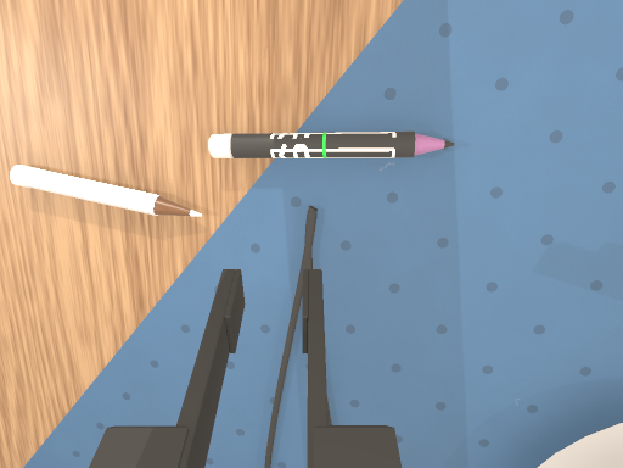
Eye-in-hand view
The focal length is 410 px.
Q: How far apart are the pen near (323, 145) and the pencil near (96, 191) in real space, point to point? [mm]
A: About 104 mm.
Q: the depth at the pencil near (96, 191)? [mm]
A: About 185 mm.
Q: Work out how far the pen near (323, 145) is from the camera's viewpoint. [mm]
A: About 163 mm.
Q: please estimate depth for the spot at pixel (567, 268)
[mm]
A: About 173 mm.
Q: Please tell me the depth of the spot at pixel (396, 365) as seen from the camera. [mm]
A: About 198 mm.
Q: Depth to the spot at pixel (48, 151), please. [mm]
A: About 192 mm.
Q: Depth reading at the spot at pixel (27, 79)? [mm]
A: About 184 mm.
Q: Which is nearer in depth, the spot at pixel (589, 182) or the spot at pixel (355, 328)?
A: The spot at pixel (589, 182).
